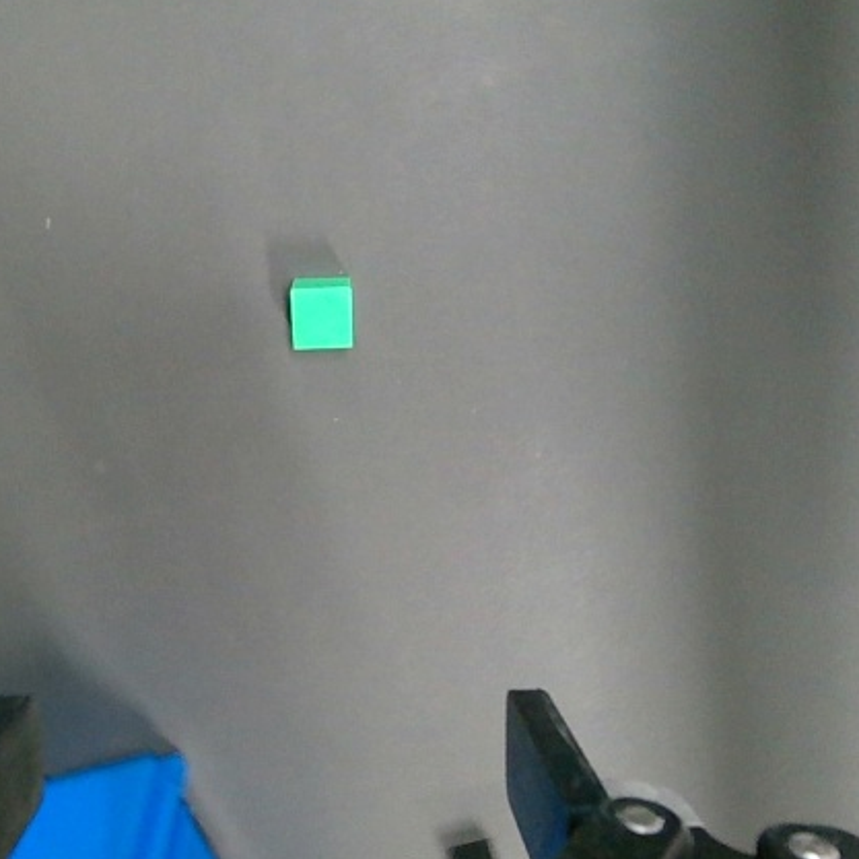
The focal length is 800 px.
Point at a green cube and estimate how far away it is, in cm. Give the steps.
Position in the image: (322, 299)
Opposite edges: (322, 279), (322, 349)
Size in the image = 349 - 279 = 70 px
Physical size ≈ 4.1 cm
Distance from the camera = focal length * physical size / size in the image = 800 * 4.1 / 70 = 46.9 cm
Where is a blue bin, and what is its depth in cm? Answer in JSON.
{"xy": [116, 855], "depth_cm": 53.9}
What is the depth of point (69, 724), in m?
0.616
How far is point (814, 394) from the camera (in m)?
0.513
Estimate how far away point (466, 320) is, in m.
0.498
